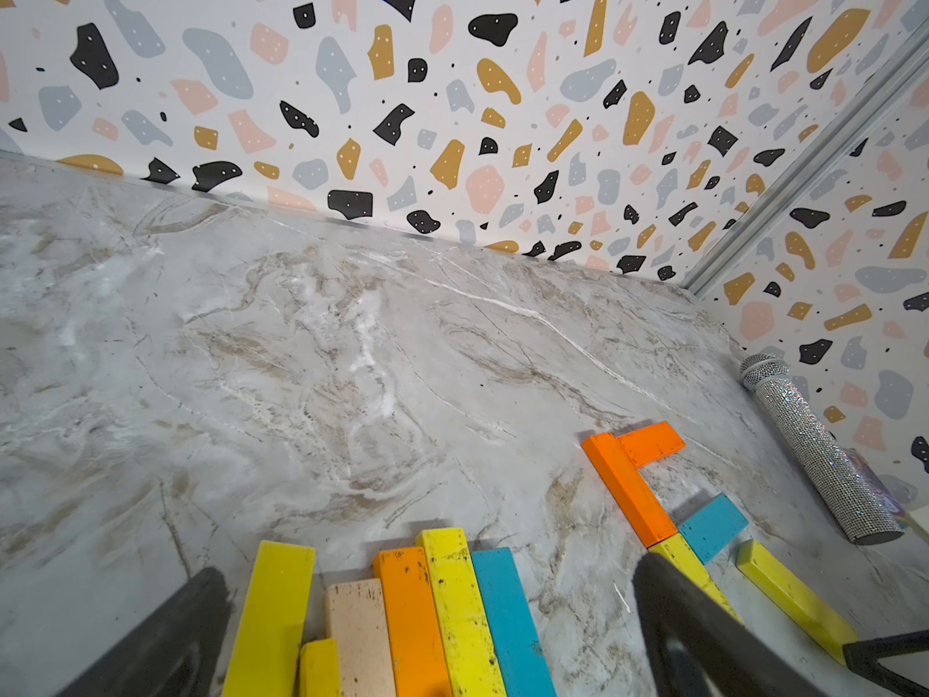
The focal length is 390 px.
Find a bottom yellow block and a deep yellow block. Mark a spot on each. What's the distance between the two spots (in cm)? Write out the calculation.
Bottom yellow block: at (312, 661), depth ~ 17.0 cm
Deep yellow block: at (273, 615), depth ~ 18.9 cm
Gap in the image plane ~ 2.5 cm
Depth gap = 18.9 - 17.0 = 1.9 cm
Straight-line distance = sqrt(gap in the image plane**2 + depth gap**2) = sqrt(2.5**2 + 1.9**2) = 3.1 cm
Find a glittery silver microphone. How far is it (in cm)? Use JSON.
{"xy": [870, 526], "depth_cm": 38.9}
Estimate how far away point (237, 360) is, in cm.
28.9
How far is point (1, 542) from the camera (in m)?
0.183
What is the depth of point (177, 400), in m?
0.255
